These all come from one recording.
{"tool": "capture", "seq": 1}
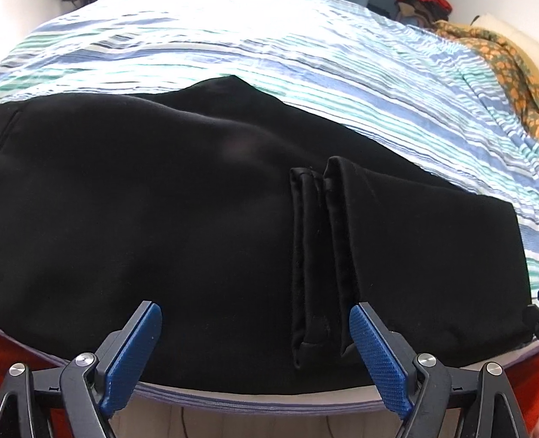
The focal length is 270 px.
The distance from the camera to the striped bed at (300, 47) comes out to 36.5 centimetres.
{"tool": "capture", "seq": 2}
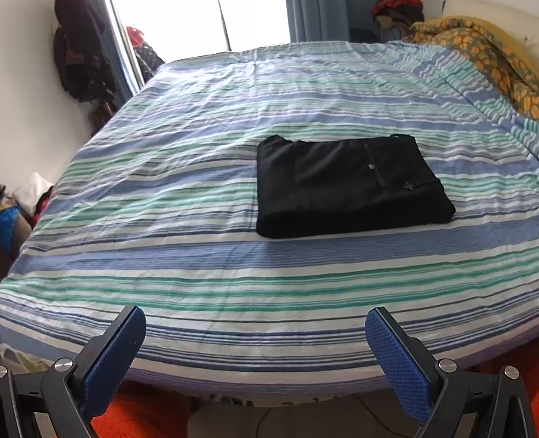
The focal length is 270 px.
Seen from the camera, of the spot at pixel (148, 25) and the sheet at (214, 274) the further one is the spot at pixel (148, 25).
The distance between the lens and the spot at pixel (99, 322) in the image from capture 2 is 26.7 centimetres.
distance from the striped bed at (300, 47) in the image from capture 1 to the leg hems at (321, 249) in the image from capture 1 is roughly 36.8 centimetres
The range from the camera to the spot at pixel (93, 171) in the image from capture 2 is 53.7 centimetres.
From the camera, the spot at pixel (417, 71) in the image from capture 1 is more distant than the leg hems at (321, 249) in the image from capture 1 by 44.3 centimetres.
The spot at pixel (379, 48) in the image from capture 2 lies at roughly 124.7 centimetres from the camera.
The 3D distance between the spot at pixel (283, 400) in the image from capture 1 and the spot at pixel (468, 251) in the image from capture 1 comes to 18.2 centimetres.
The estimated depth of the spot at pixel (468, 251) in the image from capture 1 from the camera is 17.4 centimetres.
